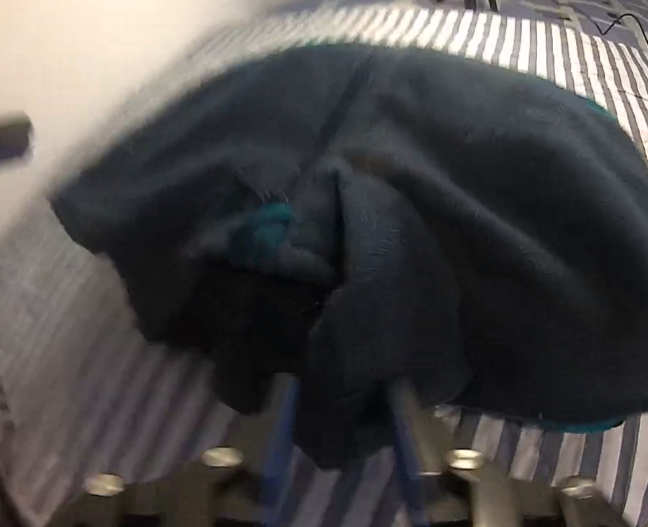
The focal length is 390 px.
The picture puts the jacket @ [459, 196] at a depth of 11.3 cm.
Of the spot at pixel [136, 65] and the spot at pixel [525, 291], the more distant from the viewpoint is the spot at pixel [136, 65].
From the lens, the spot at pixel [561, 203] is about 10.3 cm away.
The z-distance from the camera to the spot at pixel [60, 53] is 42.1 cm.
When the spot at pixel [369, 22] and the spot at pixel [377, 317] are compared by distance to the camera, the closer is the spot at pixel [377, 317].
